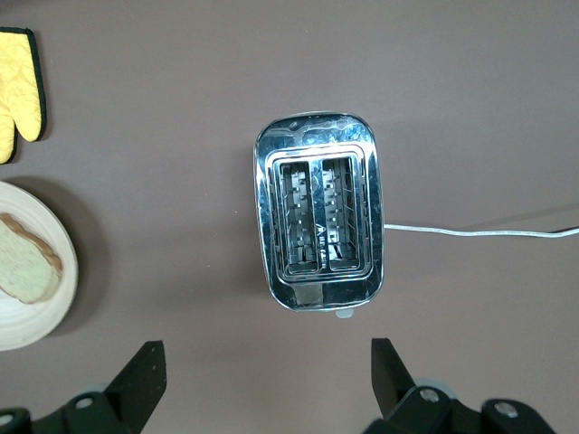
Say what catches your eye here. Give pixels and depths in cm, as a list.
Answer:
- toaster (317, 221): 43.7 cm
- plate (28, 317): 63.4 cm

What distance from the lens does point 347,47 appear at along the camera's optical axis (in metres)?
0.578

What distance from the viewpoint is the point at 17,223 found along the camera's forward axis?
0.614 metres

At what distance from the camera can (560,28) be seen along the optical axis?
563 mm

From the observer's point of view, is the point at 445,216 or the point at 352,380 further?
the point at 352,380

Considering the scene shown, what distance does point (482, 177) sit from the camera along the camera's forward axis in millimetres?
598

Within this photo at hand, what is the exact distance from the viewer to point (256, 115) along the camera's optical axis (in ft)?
1.959

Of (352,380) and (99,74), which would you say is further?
(352,380)

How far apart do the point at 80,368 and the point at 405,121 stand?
0.758 meters

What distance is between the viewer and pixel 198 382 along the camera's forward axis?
0.666 m

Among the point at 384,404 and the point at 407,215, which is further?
the point at 407,215

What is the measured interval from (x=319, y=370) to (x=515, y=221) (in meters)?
0.441

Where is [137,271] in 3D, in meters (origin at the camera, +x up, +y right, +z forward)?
(-0.098, -0.285, 0.642)

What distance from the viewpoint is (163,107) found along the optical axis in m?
0.600

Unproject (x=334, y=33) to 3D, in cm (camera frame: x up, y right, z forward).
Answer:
(30.7, 7.0, 57.5)

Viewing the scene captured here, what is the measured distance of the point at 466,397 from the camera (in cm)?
65.2

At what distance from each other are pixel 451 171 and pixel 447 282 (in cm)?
19.8

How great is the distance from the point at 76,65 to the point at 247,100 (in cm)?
30.2
